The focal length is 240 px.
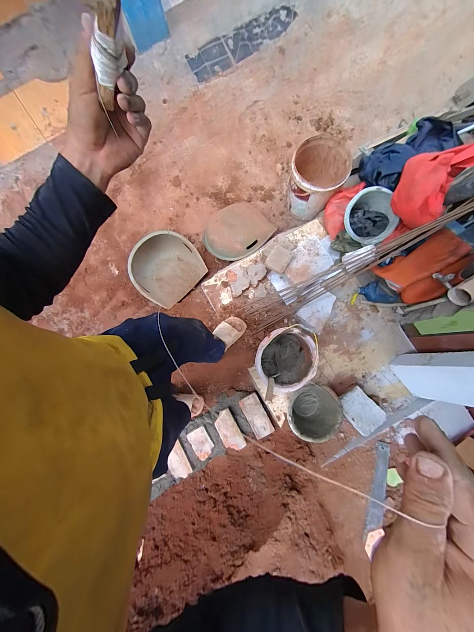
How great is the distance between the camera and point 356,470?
1108 millimetres

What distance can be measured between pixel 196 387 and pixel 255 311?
0.534 metres

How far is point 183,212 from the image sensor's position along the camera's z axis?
1.608 metres

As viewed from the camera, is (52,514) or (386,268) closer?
(52,514)

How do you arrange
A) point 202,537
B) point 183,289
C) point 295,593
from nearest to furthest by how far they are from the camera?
point 295,593
point 202,537
point 183,289

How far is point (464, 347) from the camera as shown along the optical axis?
38.50 inches

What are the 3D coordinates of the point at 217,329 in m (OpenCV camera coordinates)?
(-0.103, 0.071, 1.246)

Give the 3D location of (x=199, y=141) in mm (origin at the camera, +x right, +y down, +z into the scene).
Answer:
(-259, -1207, 1633)

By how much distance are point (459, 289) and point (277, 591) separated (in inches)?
44.87

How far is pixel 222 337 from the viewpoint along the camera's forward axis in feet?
4.027

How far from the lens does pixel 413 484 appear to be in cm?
17.2

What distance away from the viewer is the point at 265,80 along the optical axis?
1.780m

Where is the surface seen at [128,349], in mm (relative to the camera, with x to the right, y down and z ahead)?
(-252, 77, 551)

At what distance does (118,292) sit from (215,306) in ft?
2.296

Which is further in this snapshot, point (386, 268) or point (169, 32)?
point (169, 32)

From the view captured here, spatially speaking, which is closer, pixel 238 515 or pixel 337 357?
pixel 238 515

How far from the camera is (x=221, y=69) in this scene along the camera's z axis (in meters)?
1.789

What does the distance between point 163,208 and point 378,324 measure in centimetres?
153.5

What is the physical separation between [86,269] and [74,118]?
60.59 inches

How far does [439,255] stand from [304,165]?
0.905 metres

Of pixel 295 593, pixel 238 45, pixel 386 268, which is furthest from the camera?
pixel 238 45

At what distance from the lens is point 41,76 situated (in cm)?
156.1

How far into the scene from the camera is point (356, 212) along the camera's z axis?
1.313m
